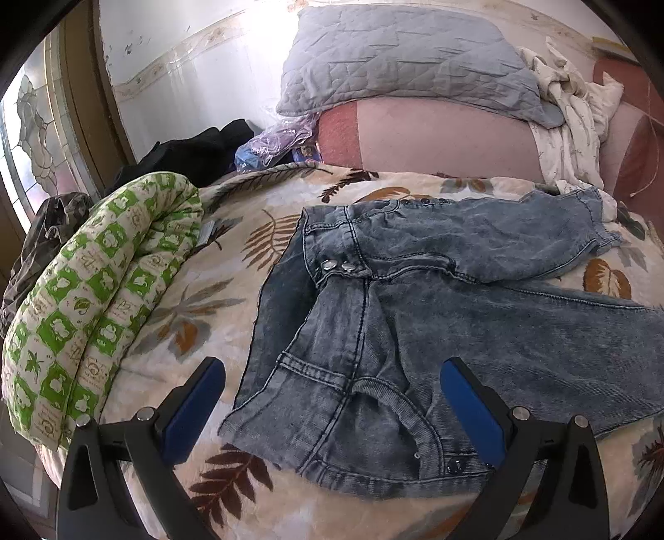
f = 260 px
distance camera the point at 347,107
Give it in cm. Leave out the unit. 46.5
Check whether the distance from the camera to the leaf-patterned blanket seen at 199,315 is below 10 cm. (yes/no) no
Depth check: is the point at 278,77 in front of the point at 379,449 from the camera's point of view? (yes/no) no
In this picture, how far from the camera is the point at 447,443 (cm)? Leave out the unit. 12.8
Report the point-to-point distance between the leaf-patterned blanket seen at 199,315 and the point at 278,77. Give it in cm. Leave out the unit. 77.8
